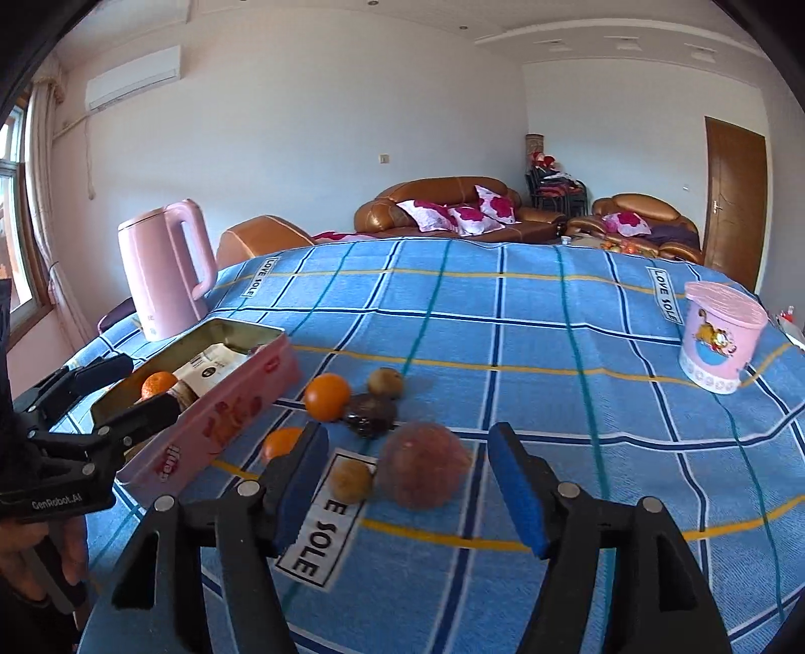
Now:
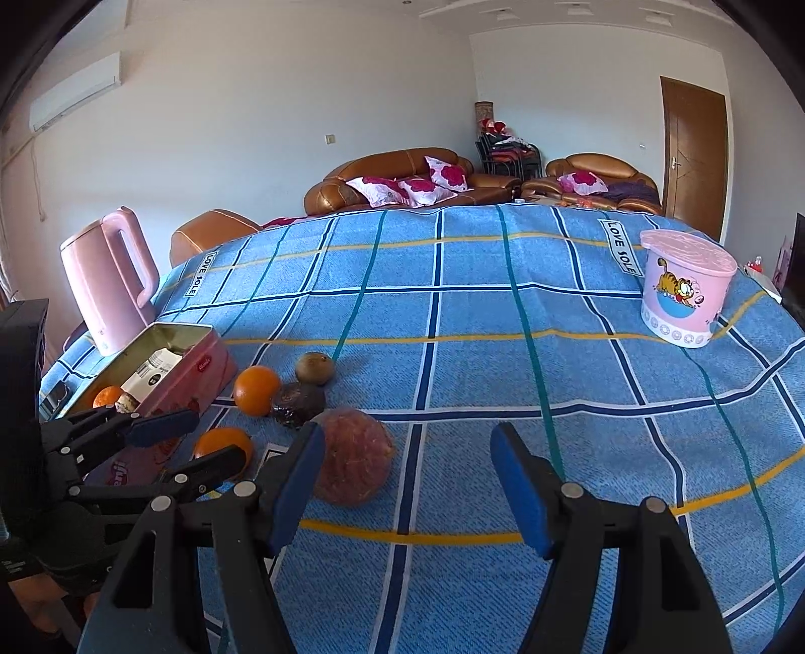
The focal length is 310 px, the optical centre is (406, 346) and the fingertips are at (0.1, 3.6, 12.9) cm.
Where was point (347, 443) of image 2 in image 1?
[434, 451]
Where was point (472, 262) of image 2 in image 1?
[531, 299]
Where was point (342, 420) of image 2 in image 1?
[430, 431]
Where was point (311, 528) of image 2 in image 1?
[379, 530]
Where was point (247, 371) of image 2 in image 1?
[319, 377]
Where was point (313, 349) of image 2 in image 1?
[381, 365]
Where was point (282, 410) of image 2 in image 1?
[357, 417]
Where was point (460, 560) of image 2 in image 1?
[517, 564]
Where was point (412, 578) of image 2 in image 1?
[473, 579]
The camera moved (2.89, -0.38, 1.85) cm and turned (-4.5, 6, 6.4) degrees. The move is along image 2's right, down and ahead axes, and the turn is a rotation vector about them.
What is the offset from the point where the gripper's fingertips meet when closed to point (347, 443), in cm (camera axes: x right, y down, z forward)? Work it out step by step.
Match in image 1: (434, 451)
Lens distortion: too large to triangulate
Depth by eye: about 13.0 cm
Right of the camera: about -2.6 cm
Down from the camera: about 4.3 cm
Offset = (right, down, depth) - fingertips = (-2.6, 4.3, 13.0) - (0.1, 3.6, 12.9) = (-2.7, 0.7, 0.1) cm
Between the fingers? maybe
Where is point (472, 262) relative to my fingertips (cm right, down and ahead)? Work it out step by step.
Match in image 1: (531, 299)
Lens distortion: too large to triangulate
Depth by eye: about 32.4 cm
Right of the camera: about 7.3 cm
Down from the camera: about -9.1 cm
Offset = (right, down, depth) - fingertips = (7.3, -9.1, 32.4) - (0.1, 3.6, 12.9) = (7.2, -12.7, 19.5) cm
Between the fingers? no
